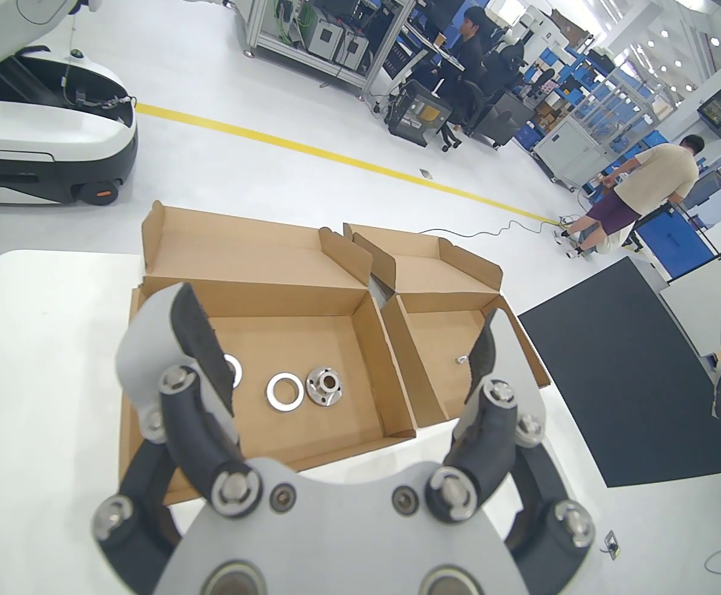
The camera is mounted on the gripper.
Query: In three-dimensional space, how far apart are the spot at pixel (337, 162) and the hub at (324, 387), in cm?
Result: Around 204cm, point to point.
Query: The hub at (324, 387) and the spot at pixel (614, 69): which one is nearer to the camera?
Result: Pretty sure it's the hub at (324, 387).
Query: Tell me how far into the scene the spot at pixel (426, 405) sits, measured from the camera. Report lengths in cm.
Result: Estimated at 44cm.
